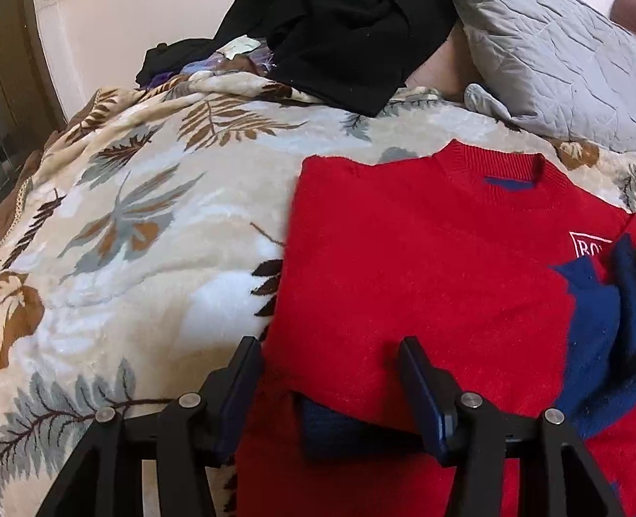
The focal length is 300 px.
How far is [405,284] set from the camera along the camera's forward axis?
0.148 metres

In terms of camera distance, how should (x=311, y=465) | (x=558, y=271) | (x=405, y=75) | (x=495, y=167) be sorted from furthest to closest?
(x=405, y=75), (x=495, y=167), (x=558, y=271), (x=311, y=465)

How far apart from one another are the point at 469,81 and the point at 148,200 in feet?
1.702

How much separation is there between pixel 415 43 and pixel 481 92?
13.5 centimetres

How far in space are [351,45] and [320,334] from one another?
409 millimetres

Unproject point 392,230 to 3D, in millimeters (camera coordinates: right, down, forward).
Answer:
(44, -17, 175)

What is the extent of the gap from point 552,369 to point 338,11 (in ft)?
1.634

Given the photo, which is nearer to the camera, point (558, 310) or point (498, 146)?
point (558, 310)

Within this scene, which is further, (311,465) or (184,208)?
(184,208)

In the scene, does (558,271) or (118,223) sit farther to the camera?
(118,223)

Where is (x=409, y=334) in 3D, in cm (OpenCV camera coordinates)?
(4.1, 3.4, 12.7)

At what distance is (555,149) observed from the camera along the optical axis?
0.290 metres

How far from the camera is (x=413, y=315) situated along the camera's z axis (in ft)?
0.441

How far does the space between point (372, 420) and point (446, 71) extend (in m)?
0.533

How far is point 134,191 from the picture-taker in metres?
0.257

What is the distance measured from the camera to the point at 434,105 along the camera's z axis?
375mm

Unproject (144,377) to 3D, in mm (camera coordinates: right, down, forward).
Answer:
(-97, 65, 135)

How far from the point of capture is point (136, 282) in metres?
0.175

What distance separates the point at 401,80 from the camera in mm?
401

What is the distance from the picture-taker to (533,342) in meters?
0.117

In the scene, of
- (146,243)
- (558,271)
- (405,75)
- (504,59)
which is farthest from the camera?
(405,75)

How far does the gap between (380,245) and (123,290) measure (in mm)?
174

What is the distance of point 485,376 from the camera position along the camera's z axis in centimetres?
10.9
